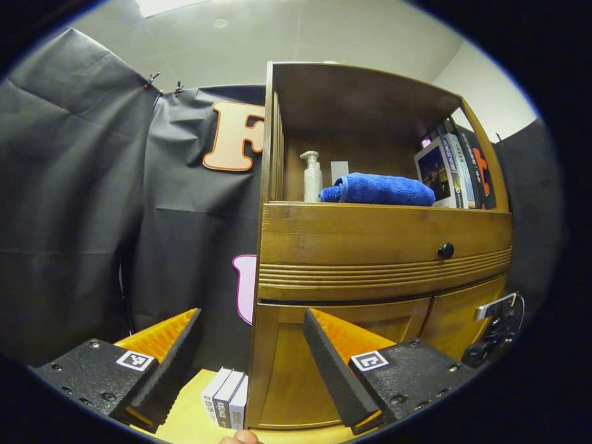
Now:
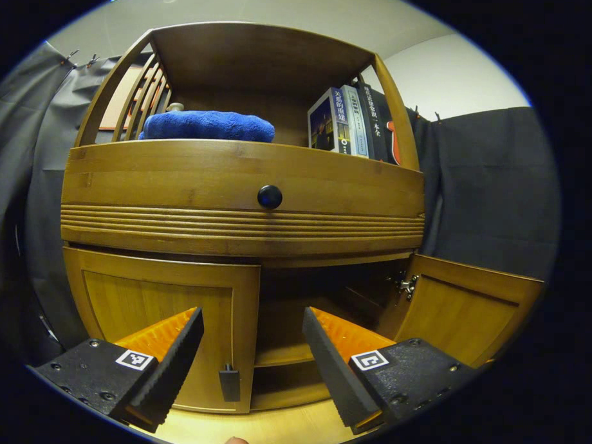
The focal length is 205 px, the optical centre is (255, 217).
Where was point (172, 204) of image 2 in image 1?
[385, 261]
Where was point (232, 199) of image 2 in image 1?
[423, 254]
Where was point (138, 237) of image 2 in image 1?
[356, 290]
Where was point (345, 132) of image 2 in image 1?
[457, 181]
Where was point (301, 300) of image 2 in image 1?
hidden
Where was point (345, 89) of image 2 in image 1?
[449, 138]
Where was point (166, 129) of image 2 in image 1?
[365, 194]
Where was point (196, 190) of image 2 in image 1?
[401, 249]
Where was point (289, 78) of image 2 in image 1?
[393, 121]
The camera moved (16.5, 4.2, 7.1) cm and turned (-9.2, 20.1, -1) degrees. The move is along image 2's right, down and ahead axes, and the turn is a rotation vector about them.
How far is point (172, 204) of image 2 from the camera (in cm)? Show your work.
Match in image 1: (385, 261)
Lens distortion: too large to triangulate
Depth by eye ~ 20.1 cm
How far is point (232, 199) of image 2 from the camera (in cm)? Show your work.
Match in image 1: (423, 254)
Lens distortion: too large to triangulate
Depth by eye ~ 21.0 cm
